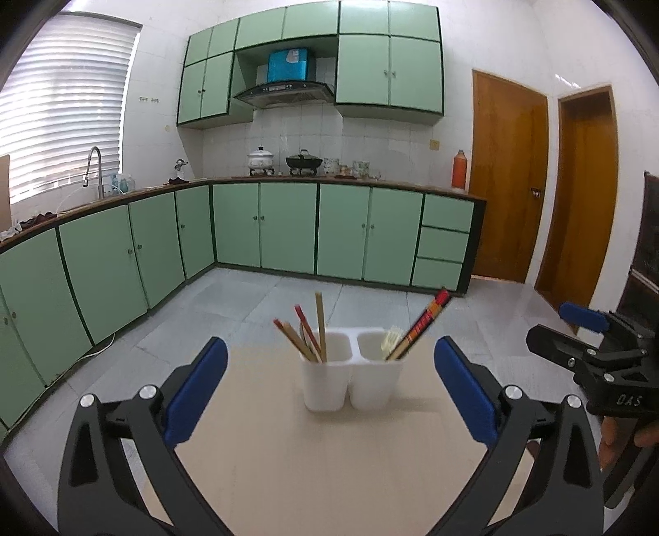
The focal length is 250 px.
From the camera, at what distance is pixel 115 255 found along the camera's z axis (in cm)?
101.7

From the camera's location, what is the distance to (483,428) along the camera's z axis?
63mm

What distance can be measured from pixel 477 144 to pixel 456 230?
37.45 inches

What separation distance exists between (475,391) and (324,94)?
2.144m

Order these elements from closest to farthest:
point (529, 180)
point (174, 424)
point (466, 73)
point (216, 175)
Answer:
point (174, 424) < point (466, 73) < point (529, 180) < point (216, 175)

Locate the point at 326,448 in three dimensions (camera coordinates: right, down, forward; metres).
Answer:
(-0.007, 0.254, 0.296)

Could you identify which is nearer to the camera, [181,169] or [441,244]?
[441,244]

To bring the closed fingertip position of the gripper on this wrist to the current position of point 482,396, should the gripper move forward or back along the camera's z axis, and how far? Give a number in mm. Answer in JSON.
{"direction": "back", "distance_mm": 61}

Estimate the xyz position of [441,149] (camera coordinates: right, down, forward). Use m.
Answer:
(0.961, -1.050, 1.878)

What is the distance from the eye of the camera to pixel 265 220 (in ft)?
6.185

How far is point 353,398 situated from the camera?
14.23 inches

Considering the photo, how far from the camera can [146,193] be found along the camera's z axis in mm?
1188

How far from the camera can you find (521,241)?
1991 millimetres

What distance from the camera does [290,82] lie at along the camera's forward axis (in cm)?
149.4

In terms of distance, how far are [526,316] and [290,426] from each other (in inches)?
79.34

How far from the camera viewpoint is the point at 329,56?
1689mm

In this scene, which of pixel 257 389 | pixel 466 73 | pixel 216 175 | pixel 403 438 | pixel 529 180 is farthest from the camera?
pixel 216 175

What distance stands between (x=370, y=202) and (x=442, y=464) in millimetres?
1598

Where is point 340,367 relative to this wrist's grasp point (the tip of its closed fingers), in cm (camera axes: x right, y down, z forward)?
(1.2, 9.0, 18.1)

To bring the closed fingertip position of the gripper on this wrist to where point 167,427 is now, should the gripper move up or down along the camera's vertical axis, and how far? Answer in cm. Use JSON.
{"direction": "down", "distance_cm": 1.7}

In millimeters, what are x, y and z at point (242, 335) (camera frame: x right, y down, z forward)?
(-487, 355, 1295)

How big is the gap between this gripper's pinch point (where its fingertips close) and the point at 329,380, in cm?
22.4

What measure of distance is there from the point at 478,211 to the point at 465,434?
161.2cm

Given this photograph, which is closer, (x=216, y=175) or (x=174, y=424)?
(x=174, y=424)

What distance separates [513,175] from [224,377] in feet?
8.436

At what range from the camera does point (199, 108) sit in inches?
66.86
